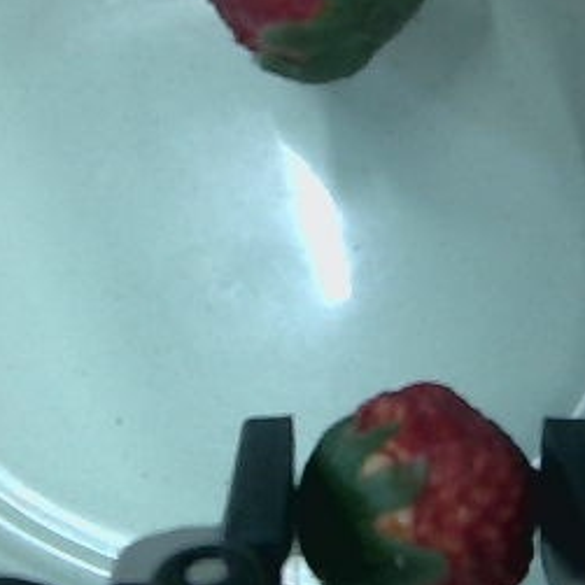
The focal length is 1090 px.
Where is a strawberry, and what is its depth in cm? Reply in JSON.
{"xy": [413, 490], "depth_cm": 13.6}
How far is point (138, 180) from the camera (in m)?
0.18
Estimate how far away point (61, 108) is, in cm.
17.8
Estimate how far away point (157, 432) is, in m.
0.21
